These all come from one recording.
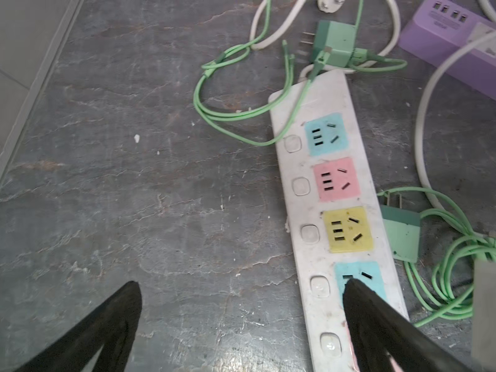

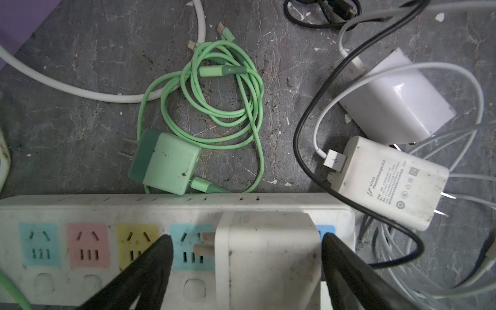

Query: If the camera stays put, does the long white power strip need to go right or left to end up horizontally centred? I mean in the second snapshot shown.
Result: Right
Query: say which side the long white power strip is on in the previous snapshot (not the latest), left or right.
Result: Right
